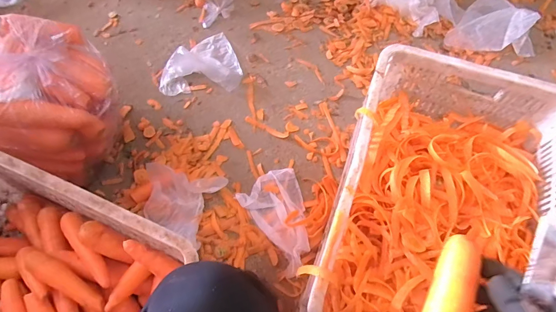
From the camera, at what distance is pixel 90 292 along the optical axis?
22.65 inches

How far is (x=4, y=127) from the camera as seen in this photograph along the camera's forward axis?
562mm

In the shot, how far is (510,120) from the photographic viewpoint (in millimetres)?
670

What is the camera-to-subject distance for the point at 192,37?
0.996m

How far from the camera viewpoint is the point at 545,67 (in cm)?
96.9

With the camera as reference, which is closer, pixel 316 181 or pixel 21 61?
pixel 21 61

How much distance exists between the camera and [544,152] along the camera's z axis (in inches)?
24.51

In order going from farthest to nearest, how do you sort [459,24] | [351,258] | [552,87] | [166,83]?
[459,24] → [166,83] → [552,87] → [351,258]

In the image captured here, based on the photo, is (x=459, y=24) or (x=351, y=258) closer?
(x=351, y=258)

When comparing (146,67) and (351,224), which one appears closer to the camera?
(351,224)

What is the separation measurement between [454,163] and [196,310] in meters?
0.490

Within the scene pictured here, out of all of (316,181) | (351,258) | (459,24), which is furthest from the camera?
(459,24)

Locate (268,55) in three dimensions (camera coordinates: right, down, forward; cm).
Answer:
(-2.7, -28.8, 97.0)

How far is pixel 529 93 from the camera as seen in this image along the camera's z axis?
1.974 ft

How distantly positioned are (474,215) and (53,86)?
2.456 feet

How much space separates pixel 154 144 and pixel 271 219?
346mm

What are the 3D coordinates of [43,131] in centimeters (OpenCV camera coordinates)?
(-39.8, -4.2, 57.5)

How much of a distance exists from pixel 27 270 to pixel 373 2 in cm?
106.7

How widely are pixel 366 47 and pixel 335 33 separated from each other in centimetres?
10.2

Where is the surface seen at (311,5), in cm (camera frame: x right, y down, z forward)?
(10.7, -47.4, 106.3)

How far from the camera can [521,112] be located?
64.5cm

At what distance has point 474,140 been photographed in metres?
0.646

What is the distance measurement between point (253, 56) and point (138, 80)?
1.058 ft
